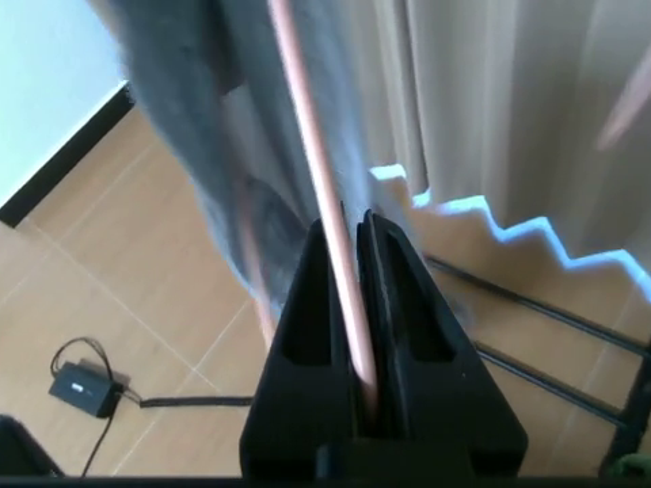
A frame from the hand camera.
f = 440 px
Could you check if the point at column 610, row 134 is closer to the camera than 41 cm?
no
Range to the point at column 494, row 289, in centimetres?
103.5
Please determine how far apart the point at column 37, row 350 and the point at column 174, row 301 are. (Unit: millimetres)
488
